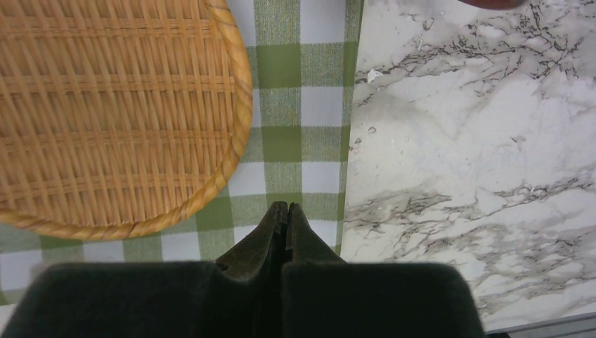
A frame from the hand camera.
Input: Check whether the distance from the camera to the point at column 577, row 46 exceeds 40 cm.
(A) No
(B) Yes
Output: (A)
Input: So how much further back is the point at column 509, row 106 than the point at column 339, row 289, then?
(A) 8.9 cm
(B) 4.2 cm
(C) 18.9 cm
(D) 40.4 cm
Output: (C)
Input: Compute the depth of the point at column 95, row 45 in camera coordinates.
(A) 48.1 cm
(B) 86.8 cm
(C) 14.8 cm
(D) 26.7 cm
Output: (C)
